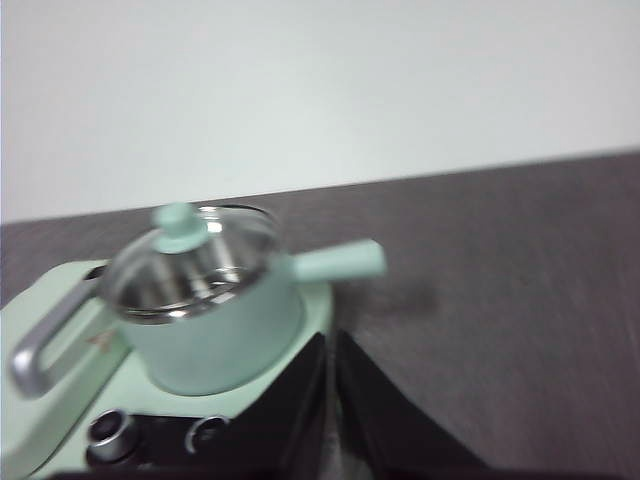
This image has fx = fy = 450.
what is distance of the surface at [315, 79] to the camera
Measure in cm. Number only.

71.8

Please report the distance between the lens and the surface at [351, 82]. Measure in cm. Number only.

71.2

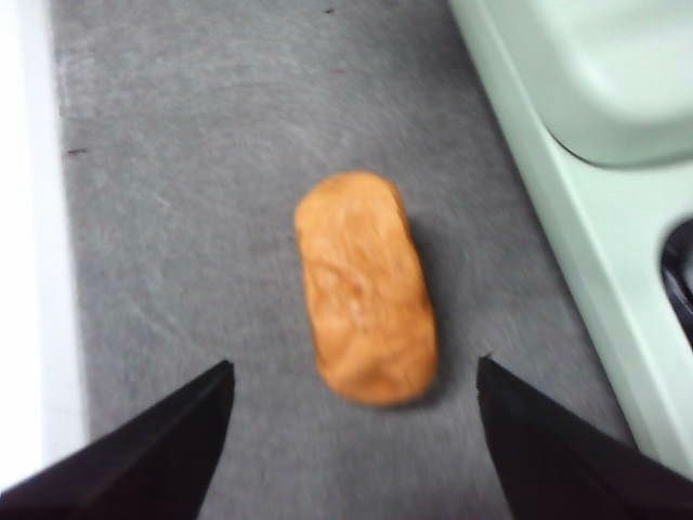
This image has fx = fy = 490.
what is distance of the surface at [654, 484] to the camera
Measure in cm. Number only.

7.0

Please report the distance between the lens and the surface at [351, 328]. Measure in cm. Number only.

17.9

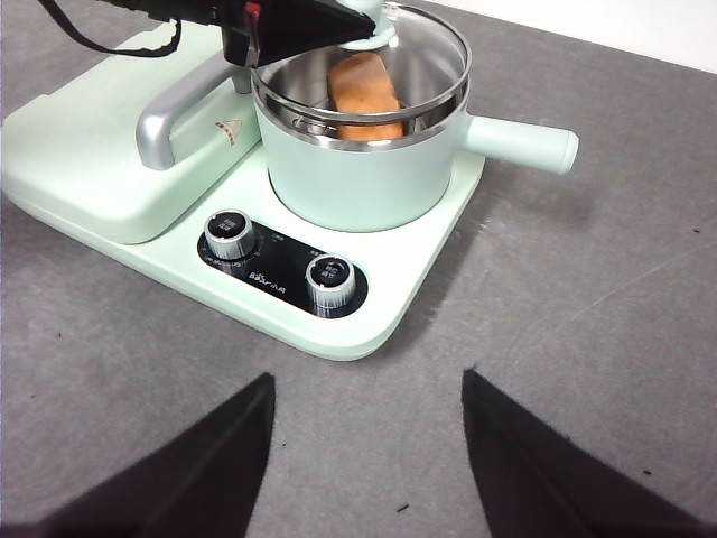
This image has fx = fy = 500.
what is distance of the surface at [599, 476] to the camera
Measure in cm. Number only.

7.7

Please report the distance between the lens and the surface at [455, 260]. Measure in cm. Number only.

44.4

